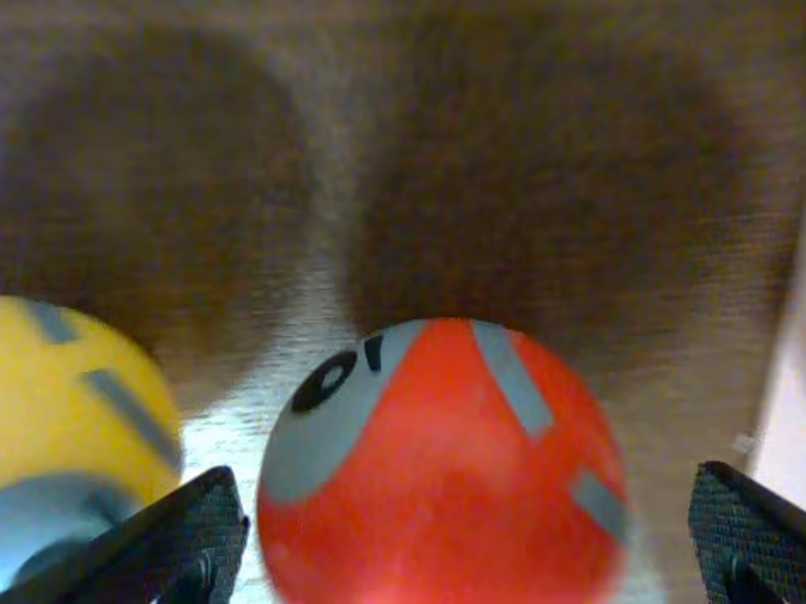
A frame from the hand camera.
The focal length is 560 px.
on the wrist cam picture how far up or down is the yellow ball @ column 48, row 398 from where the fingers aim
Up by 0.023 m.

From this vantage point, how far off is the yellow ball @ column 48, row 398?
0.081 m.

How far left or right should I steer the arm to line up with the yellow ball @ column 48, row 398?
Left by 0.062 m.

